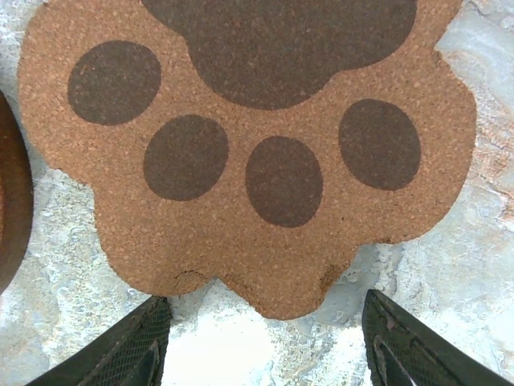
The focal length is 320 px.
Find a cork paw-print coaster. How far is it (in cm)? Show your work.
Pixel: (241, 153)
Opposite edges: (46, 159), (470, 159)
Span in the image = 470 - 46 = 424 px
Real span ≈ 11.4 cm
Depth = focal length * real span / span in the image = 320 * 11.4 / 424 = 8.6 cm
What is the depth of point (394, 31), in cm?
7.6
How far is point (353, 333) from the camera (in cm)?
9.8
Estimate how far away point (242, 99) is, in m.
0.081
